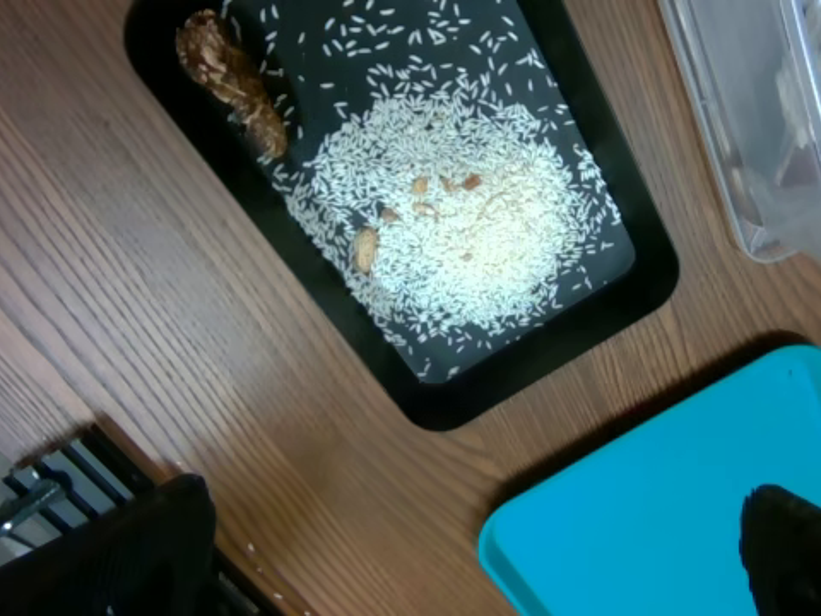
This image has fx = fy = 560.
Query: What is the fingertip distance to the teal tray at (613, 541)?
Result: About 40.3 cm
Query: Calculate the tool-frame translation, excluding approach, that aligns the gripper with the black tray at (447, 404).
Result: 2.3 cm left, 14.4 cm down
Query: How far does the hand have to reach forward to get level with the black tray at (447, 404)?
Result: About 22.9 cm
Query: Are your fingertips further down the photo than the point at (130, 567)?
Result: No
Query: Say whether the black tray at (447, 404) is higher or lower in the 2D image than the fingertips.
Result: Higher
